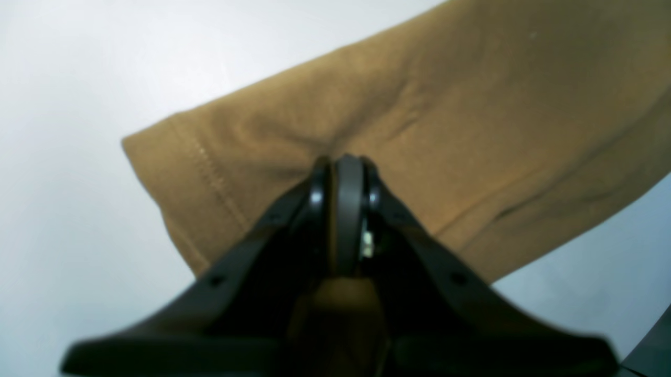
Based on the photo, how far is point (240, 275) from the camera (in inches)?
2.59

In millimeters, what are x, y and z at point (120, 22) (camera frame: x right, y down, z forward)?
(-92, -70, 117)

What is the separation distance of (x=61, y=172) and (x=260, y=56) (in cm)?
9.9

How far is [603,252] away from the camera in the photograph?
0.182 meters

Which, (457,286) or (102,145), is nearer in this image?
(457,286)

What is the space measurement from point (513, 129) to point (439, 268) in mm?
130

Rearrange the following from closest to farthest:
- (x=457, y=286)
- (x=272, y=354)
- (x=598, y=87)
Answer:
(x=272, y=354) → (x=457, y=286) → (x=598, y=87)

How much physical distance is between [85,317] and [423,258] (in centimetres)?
15.9

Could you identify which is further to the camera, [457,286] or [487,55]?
[487,55]

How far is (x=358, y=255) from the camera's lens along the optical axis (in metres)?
0.102

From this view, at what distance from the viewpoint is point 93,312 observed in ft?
0.435

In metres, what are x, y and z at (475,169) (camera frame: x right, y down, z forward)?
(0.076, -0.012, 0.160)

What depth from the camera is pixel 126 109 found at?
12.2 cm

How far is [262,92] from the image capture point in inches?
5.12

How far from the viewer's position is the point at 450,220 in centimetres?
15.8

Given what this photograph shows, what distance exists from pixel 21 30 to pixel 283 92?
4.12 inches

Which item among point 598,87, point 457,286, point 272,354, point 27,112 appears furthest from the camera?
point 598,87

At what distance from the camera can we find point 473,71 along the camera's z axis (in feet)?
0.498

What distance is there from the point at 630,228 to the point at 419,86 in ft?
0.558

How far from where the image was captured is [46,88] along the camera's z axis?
0.114 metres

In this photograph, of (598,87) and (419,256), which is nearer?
(419,256)

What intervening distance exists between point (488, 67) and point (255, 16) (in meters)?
0.121

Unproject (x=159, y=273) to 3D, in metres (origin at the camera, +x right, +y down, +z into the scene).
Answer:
(-0.087, 0.039, 0.136)
